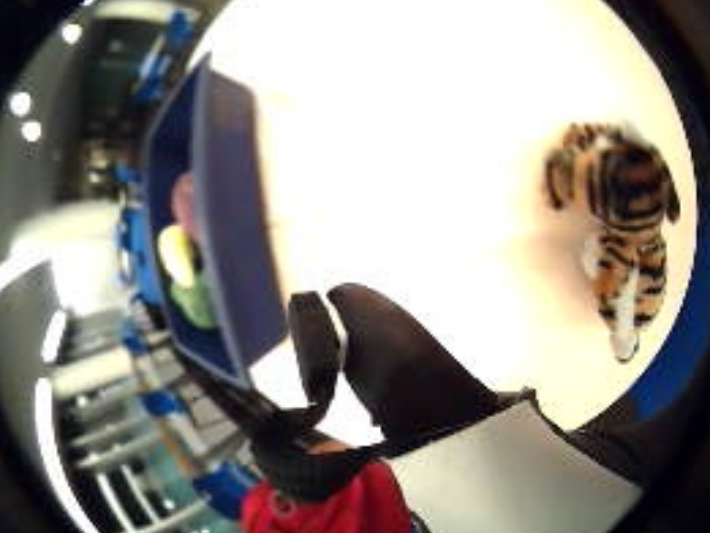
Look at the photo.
- distance from pixel (235, 110) to pixel (265, 289) (mm): 233
- pixel (325, 210) distance from viewpoint (mm): 211
- lens-to-pixel (235, 110) distance (mm): 188
- pixel (243, 150)–pixel (325, 210) distance (mm): 131
- depth to pixel (265, 289) (mm): 241
